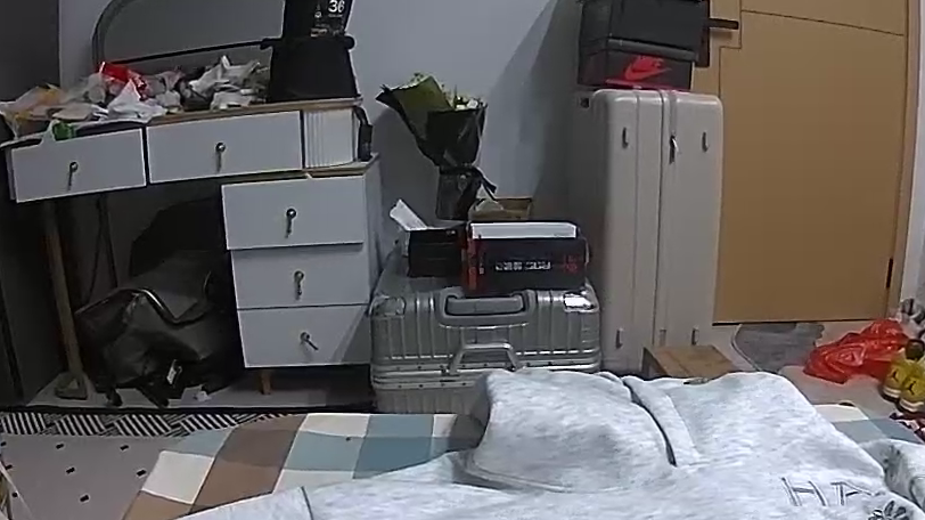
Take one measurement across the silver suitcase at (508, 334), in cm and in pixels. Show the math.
Real size ≈ 44.4 cm
Opposite edges: (371, 334), (600, 334)
Size in the image = 600 - 371 = 229 px
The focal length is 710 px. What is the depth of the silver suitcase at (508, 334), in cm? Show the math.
Depth = focal length · real size / size in the image = 710 · 44.4 / 229 = 137.7 cm
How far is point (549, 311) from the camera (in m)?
1.347
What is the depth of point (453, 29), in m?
1.751
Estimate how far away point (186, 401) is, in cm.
162.5
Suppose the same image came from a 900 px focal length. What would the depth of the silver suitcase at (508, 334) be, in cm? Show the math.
Depth = focal length · real size / size in the image = 900 · 44.4 / 229 = 174.5 cm
